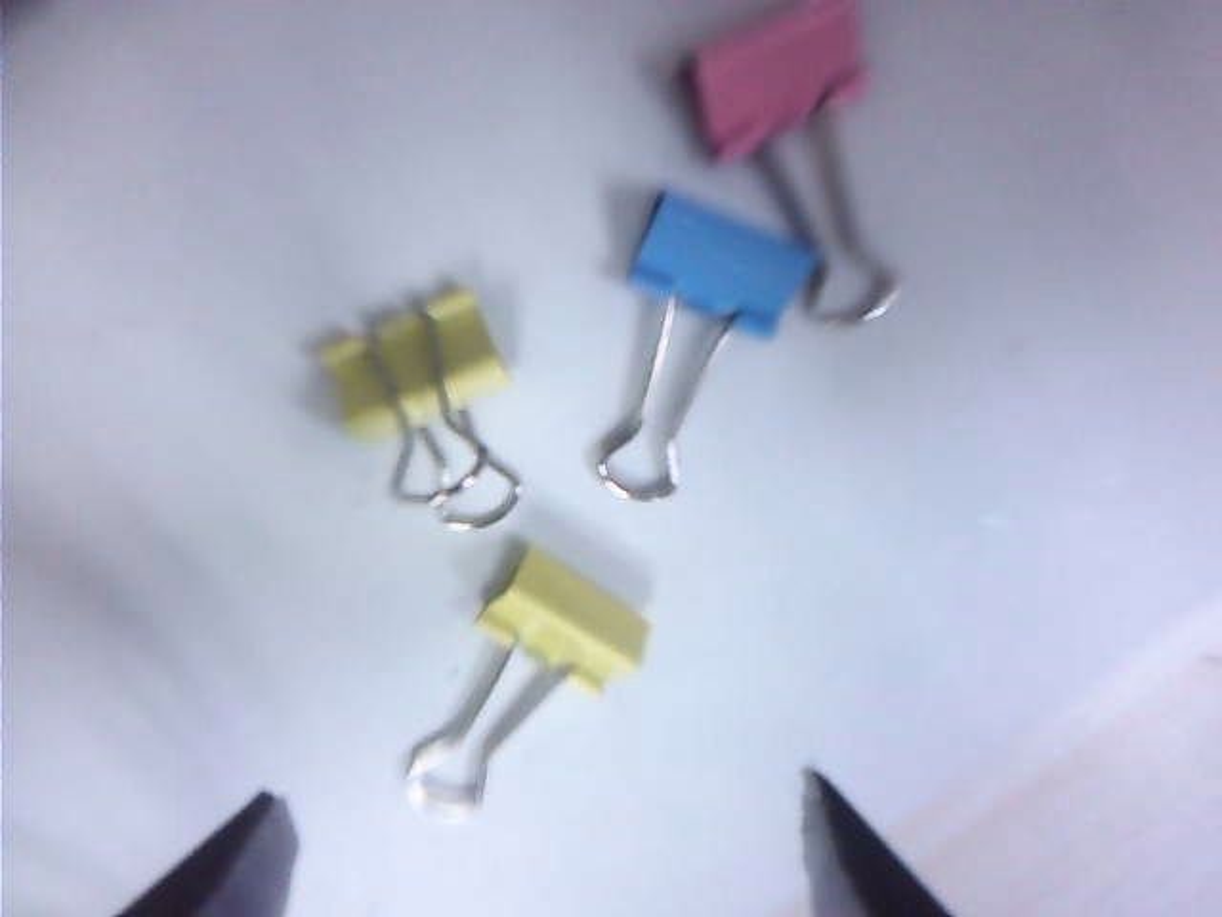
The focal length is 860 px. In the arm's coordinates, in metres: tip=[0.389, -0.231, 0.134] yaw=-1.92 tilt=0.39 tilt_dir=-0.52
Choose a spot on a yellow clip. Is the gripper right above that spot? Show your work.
Yellow clip: at (583, 639)
Going straight down, the gripper lands at: (550, 645)
Offset right in the image ≈ 0.006 m
Offset up in the image ≈ 0.001 m
Image right, in the arm's axes = (cos(yaw), sin(yaw)) = (cos(-1.92), sin(-1.92)) = (-0.342, -0.940)
Image up, in the arm's axes = (-sin(yaw), cos(yaw)) = (0.940, -0.342)
Move = offset right * image right + offset up * image up = 0.006 * (-0.342, -0.940) + 0.001 * (0.940, -0.342) = (-0.001, -0.006) m
Goal = tip + move = (0.389, -0.231) + (-0.001, -0.006) = (0.388, -0.237) m
Distance to move = sqrt((-0.001)^2 + (-0.006)^2) = 0.006 m
Lined up (within 0.02 m)? 0.006 < 0.02, so yes
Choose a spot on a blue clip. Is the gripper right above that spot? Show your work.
Blue clip: at (728, 268)
Going straight down, the gripper lands at: (550, 645)
Offset right in the image ≈ 0.026 m
Offset up in the image ≈ 0.063 m
Image right, in the arm's axes = (cos(yaw), sin(yaw)) = (cos(-1.92), sin(-1.92)) = (-0.342, -0.940)
Image up, in the arm's axes = (-sin(yaw), cos(yaw)) = (0.940, -0.342)
Move = offset right * image right + offset up * image up = 0.026 * (-0.342, -0.940) + 0.063 * (0.940, -0.342) = (0.050, -0.046) m
Goal = tip + move = (0.389, -0.231) + (0.050, -0.046) = (0.439, -0.277) m
Distance to move = sqrt(0.050^2 + (-0.046)^2) = 0.068 m
Lined up (within 0.02 m)? 0.068 >= 0.02, so no
